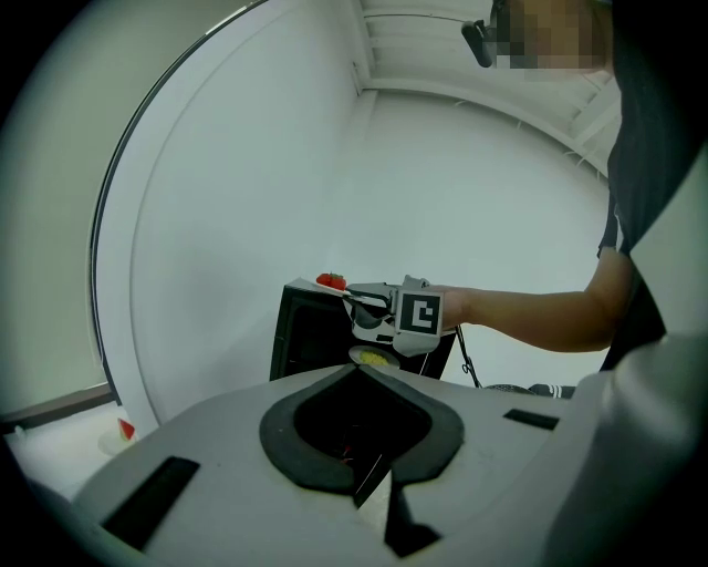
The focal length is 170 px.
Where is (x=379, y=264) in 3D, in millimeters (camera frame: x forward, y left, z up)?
(1027, -153, 116)

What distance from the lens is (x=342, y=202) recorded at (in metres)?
1.06

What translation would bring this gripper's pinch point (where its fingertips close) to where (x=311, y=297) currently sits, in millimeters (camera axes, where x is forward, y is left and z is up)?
(221, 97, 24)

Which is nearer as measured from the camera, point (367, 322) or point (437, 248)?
point (367, 322)

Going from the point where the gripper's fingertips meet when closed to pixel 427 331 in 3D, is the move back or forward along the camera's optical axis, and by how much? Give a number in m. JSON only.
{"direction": "forward", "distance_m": 0.067}

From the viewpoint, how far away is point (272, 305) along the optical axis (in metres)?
0.80

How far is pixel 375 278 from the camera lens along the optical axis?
1032mm

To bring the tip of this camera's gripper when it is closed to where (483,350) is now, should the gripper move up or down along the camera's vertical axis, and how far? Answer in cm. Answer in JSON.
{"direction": "down", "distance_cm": 39.2}

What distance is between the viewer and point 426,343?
0.18 meters

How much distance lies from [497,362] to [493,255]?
2.389 ft

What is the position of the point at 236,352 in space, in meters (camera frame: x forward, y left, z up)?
(0.610, 0.523, -0.307)

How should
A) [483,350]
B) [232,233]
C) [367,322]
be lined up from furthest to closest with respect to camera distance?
[483,350] → [232,233] → [367,322]

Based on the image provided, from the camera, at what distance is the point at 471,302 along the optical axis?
20.0 cm

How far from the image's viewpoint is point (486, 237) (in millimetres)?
897

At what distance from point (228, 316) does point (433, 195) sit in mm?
1291

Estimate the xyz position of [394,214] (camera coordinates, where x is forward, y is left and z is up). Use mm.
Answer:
(1008, -249, 438)

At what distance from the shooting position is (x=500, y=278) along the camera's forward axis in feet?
2.89

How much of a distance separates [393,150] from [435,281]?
0.98 meters

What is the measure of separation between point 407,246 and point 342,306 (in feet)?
2.57

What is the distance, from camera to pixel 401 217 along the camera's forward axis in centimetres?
100.1

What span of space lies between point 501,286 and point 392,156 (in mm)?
1153

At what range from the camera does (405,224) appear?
1.00 m

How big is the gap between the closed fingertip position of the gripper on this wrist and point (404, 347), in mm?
101

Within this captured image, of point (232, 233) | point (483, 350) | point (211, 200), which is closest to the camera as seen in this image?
point (211, 200)

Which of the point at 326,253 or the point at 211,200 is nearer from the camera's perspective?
the point at 211,200

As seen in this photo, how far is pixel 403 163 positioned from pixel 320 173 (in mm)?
576

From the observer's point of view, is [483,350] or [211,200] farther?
[483,350]
